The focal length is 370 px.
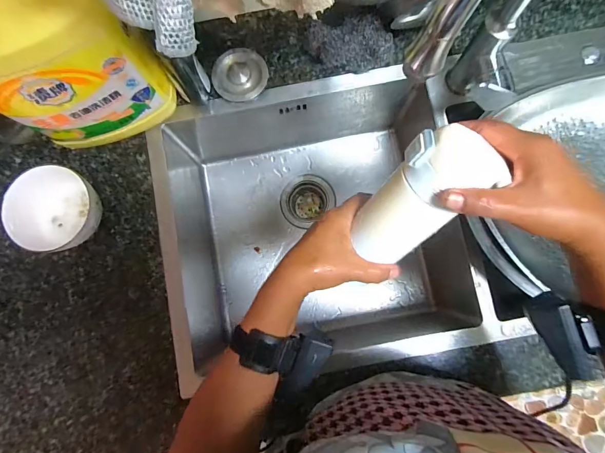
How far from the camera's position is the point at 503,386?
50.0 centimetres

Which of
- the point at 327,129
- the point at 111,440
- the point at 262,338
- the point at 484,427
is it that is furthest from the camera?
the point at 327,129

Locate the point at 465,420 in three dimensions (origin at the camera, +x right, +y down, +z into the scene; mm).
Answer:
(132, 158, 298)

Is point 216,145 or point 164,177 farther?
point 216,145

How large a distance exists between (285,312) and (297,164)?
0.45m

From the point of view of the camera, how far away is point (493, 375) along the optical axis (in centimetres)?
50.5

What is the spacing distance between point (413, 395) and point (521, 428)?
9.5cm

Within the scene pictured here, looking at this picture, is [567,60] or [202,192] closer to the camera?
[567,60]

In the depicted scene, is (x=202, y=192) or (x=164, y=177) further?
(x=202, y=192)

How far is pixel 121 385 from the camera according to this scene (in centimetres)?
53.0

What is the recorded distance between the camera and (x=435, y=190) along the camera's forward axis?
29.7cm

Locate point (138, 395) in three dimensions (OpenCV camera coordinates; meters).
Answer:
(-0.235, 0.243, 0.528)

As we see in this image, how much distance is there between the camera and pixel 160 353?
53.2 centimetres

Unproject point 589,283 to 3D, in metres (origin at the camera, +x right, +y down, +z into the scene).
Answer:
(0.231, 0.046, 0.295)

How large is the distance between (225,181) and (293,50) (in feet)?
0.98

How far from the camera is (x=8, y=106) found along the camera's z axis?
41.8cm

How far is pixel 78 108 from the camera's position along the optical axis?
0.44 meters

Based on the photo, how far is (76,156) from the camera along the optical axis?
0.57 meters

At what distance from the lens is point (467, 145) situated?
0.30 m

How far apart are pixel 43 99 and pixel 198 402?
0.37 meters

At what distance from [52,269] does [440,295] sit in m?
0.66

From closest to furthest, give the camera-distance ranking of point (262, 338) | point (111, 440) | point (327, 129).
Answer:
1. point (262, 338)
2. point (111, 440)
3. point (327, 129)

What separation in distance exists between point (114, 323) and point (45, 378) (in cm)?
12.5
